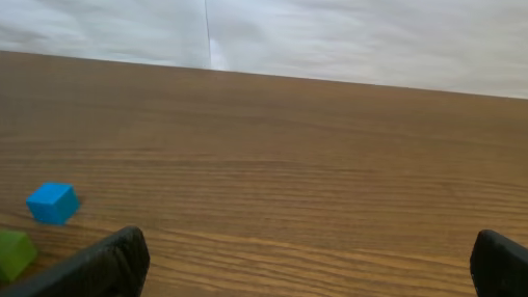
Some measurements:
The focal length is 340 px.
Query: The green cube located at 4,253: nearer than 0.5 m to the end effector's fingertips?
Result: Yes.
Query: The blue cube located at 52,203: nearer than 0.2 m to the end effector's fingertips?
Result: No.
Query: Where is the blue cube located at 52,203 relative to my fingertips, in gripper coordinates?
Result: Left by 0.229 m; down by 0.115 m; forward by 0.160 m.
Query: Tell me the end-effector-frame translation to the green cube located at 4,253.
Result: Left by 0.229 m; down by 0.120 m; forward by 0.107 m.
